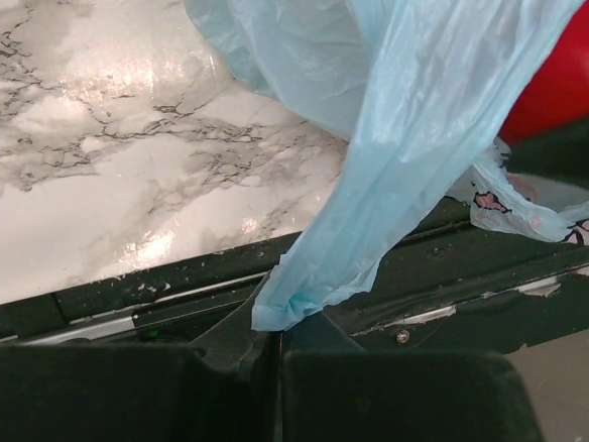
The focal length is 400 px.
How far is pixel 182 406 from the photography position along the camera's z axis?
0.125 ft

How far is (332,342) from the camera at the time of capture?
0.266 feet

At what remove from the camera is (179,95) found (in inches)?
10.10

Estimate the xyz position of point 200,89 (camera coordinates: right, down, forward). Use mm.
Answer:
(-61, -85, 258)

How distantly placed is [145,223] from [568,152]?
0.24 m

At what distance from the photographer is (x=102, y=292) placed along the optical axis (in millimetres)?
284

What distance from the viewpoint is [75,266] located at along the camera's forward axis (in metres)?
0.27

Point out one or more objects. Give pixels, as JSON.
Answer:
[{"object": "bag", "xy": [379, 186]}]

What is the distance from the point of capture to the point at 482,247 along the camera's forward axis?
31.7 centimetres

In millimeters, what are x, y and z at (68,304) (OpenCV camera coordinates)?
(-163, 60, 283)

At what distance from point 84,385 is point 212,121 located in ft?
0.81

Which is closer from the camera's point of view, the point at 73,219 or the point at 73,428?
the point at 73,428

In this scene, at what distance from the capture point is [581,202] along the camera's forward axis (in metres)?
0.17

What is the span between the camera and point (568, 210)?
0.575 ft

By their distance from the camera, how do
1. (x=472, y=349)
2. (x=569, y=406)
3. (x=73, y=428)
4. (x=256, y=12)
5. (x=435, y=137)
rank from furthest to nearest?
(x=569, y=406) > (x=472, y=349) > (x=256, y=12) > (x=435, y=137) > (x=73, y=428)

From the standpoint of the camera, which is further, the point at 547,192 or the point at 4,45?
the point at 4,45

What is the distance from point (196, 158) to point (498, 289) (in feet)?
0.87

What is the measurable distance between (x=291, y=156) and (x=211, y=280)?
0.11 metres
